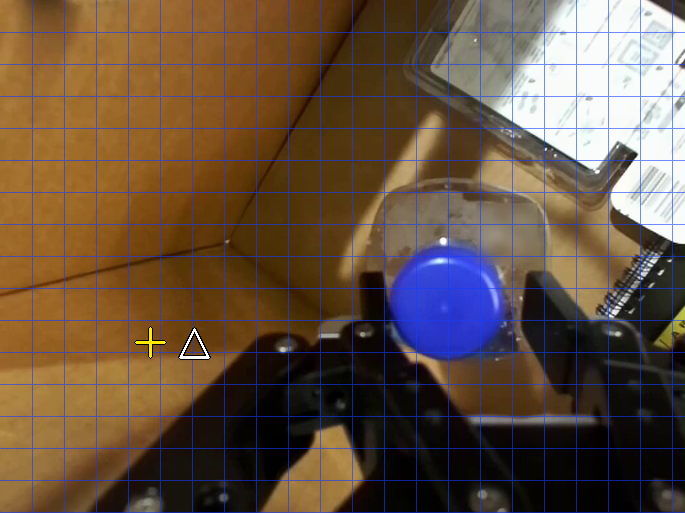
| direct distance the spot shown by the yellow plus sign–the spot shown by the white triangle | 2 centimetres. |
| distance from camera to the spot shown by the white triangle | 22 centimetres. |
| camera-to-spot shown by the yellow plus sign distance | 20 centimetres. |
